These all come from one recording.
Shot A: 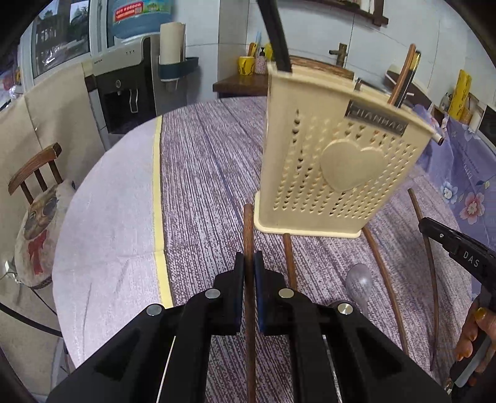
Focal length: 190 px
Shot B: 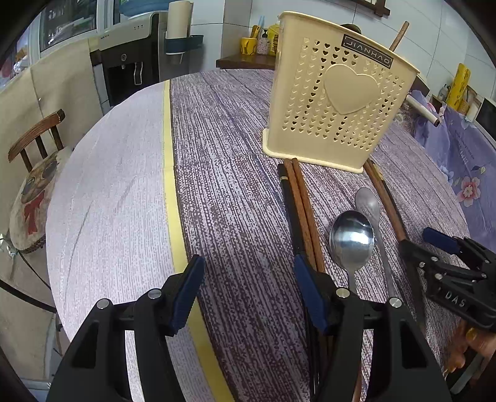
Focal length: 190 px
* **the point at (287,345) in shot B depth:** 4 in
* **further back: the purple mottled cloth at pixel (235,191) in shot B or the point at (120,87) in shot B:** the point at (120,87) in shot B
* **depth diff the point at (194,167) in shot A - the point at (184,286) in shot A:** 4 in
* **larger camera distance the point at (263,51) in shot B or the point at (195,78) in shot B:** the point at (263,51) in shot B
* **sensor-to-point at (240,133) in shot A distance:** 13 in
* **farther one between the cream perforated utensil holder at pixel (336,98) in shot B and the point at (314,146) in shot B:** the point at (314,146) in shot B
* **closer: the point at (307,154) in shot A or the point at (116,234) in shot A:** the point at (307,154) in shot A
